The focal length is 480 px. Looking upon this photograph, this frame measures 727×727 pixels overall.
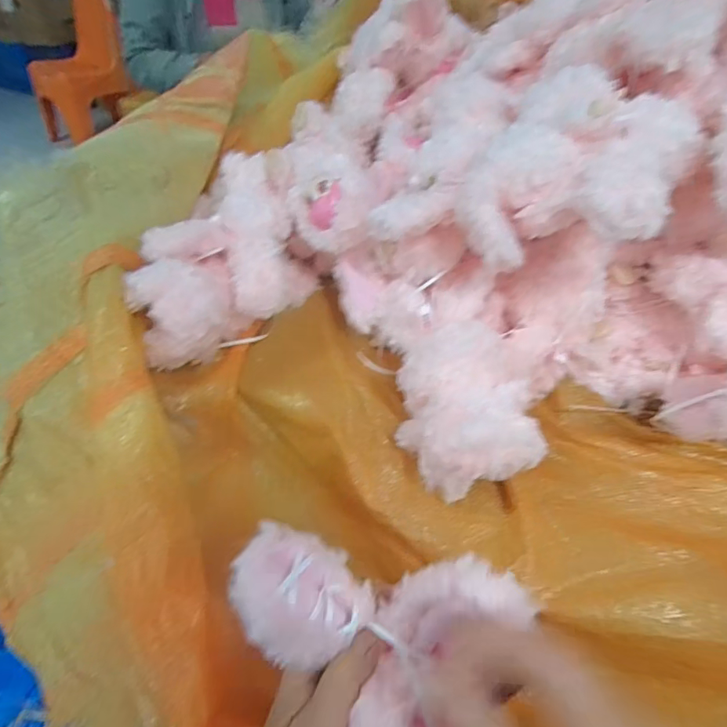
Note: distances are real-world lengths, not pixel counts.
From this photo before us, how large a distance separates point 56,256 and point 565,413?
0.50 meters

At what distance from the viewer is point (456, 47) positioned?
0.63m

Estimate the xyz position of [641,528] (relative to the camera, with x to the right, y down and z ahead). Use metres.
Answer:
(0.214, 0.128, 0.374)

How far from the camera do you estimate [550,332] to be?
438 mm

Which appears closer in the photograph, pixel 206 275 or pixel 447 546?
pixel 447 546

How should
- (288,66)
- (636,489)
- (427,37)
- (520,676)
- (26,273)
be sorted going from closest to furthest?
(520,676) → (636,489) → (26,273) → (427,37) → (288,66)

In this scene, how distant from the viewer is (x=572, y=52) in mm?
449

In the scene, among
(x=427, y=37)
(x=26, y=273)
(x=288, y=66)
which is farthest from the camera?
(x=288, y=66)

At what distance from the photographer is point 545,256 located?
46.4 centimetres

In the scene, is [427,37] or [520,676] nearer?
[520,676]

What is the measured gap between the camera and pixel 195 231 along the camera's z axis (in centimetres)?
46.4

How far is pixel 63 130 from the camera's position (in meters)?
2.29

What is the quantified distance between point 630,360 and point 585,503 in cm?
14.5

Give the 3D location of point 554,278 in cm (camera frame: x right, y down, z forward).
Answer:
(17.6, -7.8, 44.3)

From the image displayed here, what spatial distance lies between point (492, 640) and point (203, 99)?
0.61 m

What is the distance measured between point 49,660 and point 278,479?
239 millimetres

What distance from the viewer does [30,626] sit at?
0.42 m

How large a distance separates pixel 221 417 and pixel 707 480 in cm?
42.8

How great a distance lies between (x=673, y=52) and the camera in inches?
14.87

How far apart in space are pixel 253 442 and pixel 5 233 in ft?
0.97

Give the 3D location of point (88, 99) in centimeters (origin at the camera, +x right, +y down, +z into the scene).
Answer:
(-128.4, -122.8, 224.4)

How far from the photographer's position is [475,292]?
0.44 m
